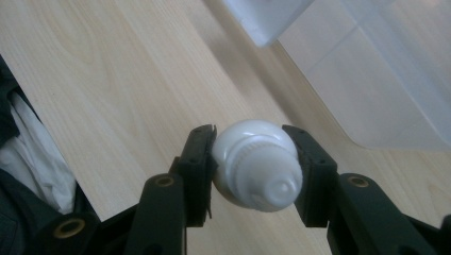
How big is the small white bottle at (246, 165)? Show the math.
True size: about 2.7 cm
Edges: (218, 165), (299, 165)
Apparent size = 299 - 218 = 81 px
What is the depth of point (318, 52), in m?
0.20
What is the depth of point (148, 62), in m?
0.20
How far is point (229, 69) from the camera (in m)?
0.20
